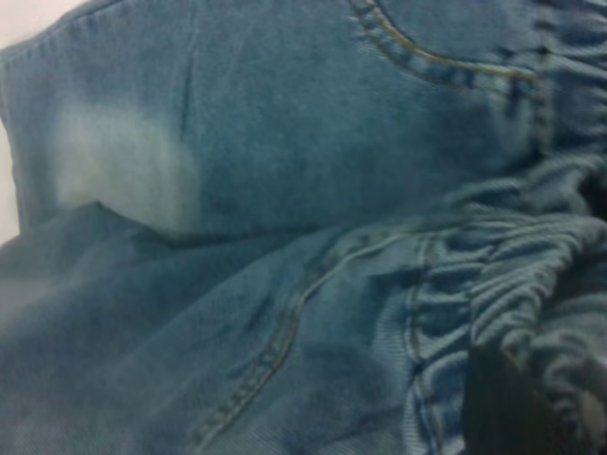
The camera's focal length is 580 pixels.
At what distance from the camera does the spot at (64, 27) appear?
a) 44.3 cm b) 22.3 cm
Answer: a)
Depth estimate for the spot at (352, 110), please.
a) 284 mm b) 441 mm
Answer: a)
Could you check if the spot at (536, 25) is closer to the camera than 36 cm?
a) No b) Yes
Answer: b)
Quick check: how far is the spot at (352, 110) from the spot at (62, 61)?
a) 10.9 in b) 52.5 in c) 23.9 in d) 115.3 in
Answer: a)
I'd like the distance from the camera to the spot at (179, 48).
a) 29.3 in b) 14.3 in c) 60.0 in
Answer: b)
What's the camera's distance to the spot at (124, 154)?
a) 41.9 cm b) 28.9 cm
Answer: a)
